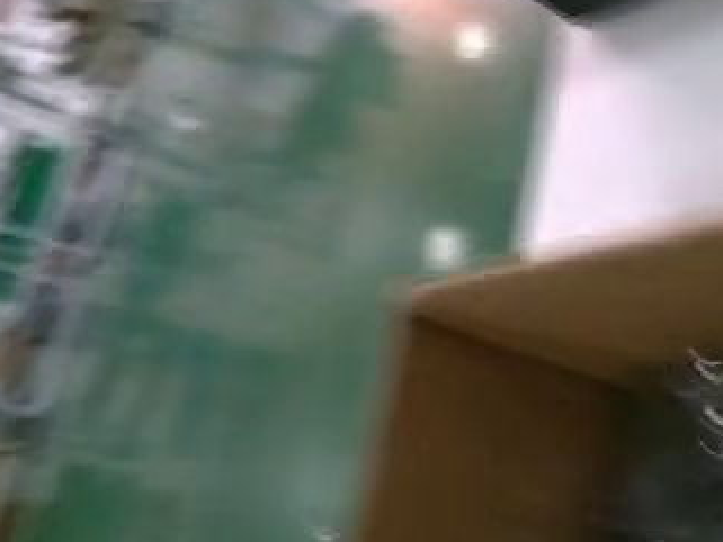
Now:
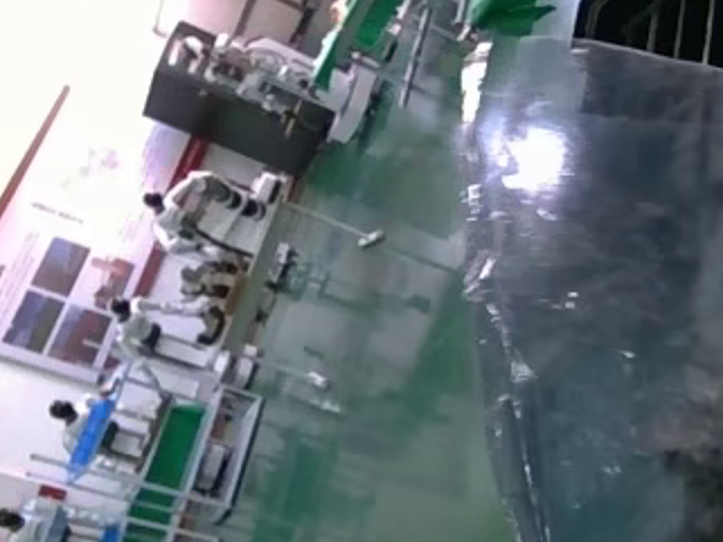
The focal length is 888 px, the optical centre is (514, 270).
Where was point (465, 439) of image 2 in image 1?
[340, 191]
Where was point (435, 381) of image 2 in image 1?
[313, 131]
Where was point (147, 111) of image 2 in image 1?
out of view
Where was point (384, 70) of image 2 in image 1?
out of view
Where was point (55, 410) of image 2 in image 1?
out of view
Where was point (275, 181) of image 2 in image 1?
out of view
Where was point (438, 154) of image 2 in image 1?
out of view
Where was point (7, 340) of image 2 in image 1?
out of view
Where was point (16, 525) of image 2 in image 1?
out of view
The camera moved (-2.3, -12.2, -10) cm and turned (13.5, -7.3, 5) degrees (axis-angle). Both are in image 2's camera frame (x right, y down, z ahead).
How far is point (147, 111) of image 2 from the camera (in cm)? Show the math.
In image 1: out of view, so can't triangulate
Depth ≈ 778.7 cm
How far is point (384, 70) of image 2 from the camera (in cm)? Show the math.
In image 1: out of view, so can't triangulate
Depth ≈ 621.2 cm
